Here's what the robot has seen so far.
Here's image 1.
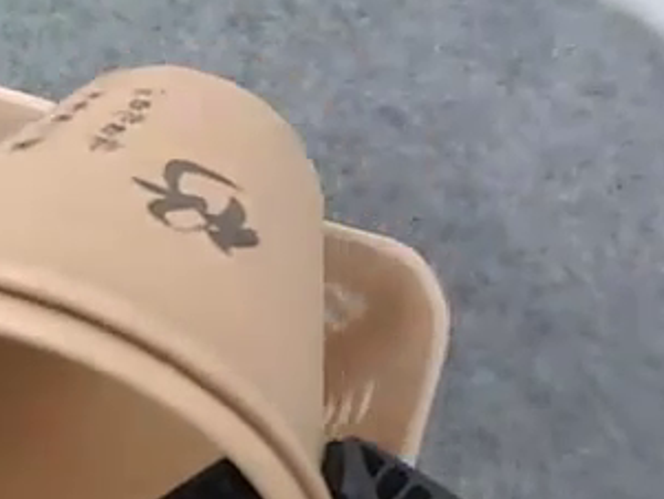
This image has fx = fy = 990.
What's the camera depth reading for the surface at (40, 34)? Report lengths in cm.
36.0
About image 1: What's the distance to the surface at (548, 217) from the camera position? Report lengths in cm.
39.2
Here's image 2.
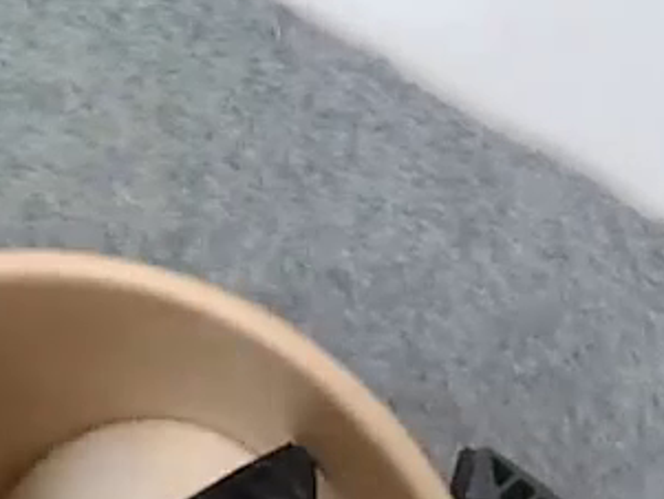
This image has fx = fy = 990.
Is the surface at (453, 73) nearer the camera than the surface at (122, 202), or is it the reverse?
surface at (122, 202)
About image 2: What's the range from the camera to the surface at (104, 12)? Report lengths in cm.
37.5
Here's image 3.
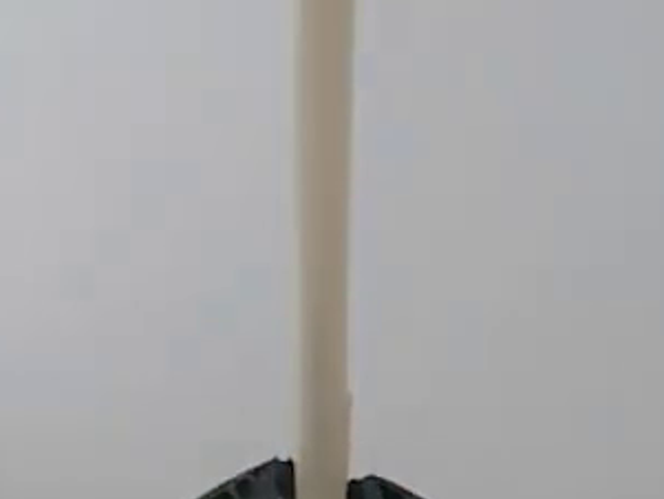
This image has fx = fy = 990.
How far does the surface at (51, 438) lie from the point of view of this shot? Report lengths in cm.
54.4
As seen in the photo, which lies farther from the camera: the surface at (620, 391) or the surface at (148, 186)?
surface at (148, 186)
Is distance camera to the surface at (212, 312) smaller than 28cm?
Nope
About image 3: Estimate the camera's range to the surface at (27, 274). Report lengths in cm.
53.1
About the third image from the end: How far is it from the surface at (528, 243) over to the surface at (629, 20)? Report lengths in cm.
12.1
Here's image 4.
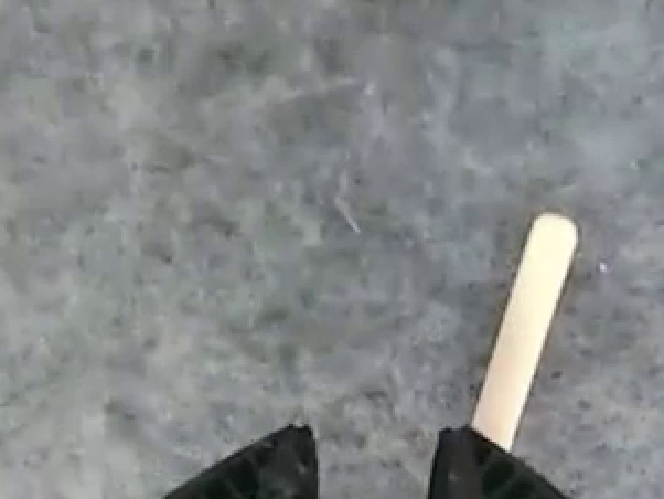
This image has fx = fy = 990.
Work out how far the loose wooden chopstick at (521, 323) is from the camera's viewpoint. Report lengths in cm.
12.5
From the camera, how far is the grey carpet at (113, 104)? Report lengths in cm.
12.6
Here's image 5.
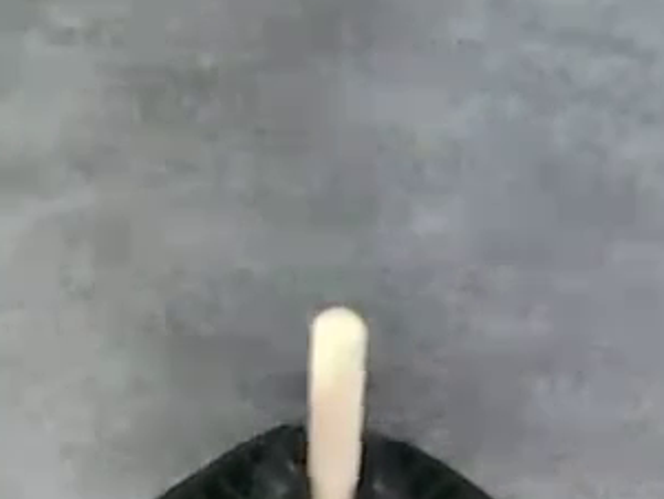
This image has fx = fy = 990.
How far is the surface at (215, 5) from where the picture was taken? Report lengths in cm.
10.9
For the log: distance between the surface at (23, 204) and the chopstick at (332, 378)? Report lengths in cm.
4.1
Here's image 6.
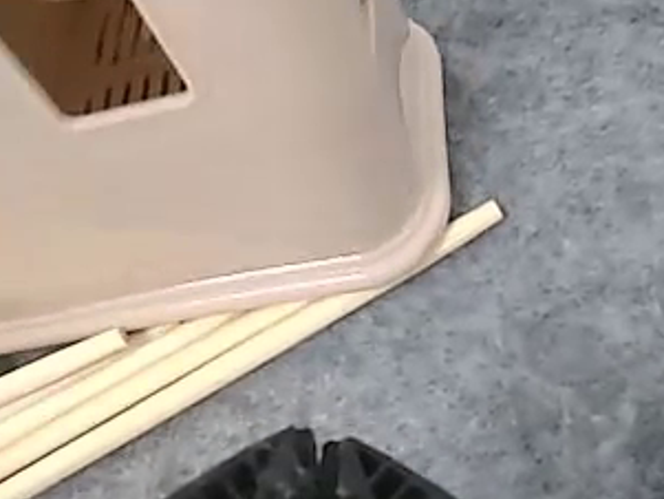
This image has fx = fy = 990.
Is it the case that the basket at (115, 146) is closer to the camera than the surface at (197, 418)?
Yep
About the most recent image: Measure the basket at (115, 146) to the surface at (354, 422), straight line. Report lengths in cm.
7.0
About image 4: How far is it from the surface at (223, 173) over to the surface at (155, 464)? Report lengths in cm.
4.2
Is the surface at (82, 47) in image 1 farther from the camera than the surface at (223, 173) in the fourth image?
Yep
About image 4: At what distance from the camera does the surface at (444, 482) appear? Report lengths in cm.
11.5
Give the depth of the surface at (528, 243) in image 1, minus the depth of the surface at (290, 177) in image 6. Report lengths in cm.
22.4
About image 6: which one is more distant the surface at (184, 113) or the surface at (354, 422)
surface at (354, 422)
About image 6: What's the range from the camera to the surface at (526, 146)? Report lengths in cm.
20.4
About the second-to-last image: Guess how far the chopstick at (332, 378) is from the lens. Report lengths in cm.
11.9
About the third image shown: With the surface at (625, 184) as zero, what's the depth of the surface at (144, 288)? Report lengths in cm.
10.2
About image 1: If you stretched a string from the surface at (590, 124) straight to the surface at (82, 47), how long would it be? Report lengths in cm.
20.2
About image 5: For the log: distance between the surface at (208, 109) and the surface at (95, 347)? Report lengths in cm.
3.3
